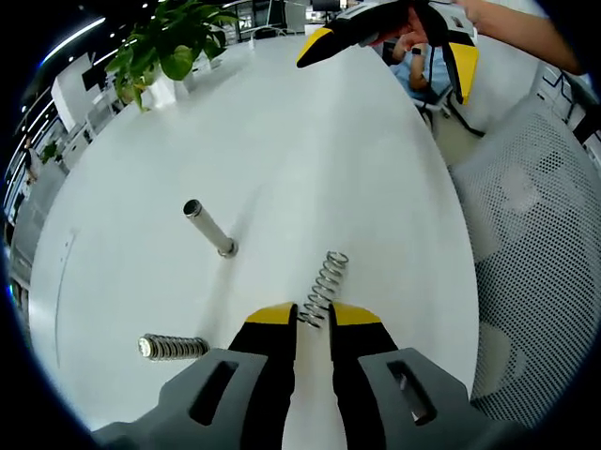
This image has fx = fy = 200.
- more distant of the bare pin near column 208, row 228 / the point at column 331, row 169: the point at column 331, row 169
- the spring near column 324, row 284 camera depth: 129 millimetres
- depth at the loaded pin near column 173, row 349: 68 millimetres
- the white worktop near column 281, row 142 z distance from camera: 213 millimetres
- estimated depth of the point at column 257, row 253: 143 millimetres
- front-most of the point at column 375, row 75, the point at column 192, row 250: the point at column 192, row 250
